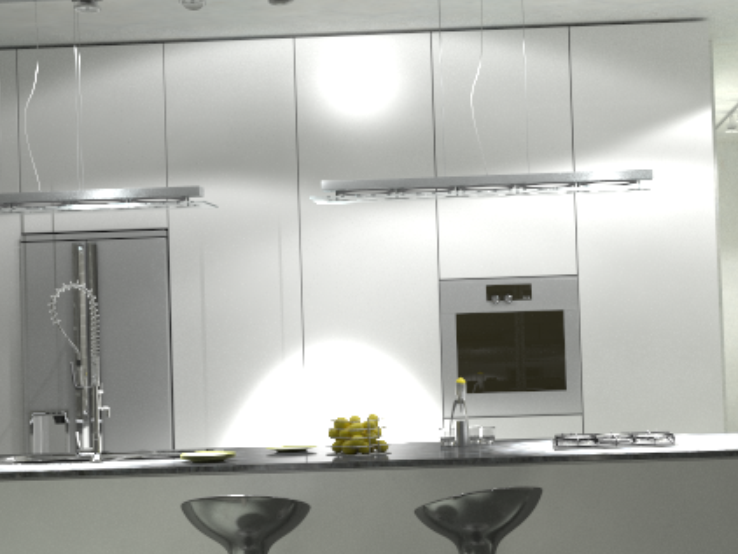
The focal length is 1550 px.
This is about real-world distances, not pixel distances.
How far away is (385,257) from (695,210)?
158 cm

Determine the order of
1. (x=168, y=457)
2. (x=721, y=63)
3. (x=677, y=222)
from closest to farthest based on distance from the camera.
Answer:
(x=168, y=457) → (x=677, y=222) → (x=721, y=63)

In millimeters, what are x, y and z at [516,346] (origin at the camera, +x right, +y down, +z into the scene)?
(744, 352, 7777)

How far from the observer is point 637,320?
25.3 ft

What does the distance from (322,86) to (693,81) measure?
6.16 ft

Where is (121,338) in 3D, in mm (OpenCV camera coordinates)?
(-1250, 310, 7951)

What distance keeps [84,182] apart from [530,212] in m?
2.28

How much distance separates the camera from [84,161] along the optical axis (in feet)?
26.4

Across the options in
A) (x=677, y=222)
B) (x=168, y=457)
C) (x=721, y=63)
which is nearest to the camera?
(x=168, y=457)

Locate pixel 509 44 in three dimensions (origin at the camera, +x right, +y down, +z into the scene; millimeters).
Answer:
(714, -1179, 7833)

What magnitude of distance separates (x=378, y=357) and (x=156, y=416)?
1162 millimetres

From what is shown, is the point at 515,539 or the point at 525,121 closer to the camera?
the point at 515,539

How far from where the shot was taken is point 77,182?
804 cm

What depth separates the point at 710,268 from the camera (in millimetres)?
7694

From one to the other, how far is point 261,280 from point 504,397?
1368 mm

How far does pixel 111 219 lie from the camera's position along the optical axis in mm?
8013

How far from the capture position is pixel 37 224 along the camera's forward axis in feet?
26.4

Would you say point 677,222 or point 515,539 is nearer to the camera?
point 515,539

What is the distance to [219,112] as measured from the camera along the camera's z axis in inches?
314

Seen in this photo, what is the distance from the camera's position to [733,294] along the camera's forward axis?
1327 centimetres

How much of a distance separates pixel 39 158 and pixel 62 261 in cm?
55

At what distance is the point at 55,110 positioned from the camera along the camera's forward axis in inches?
317

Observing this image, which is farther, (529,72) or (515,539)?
(529,72)
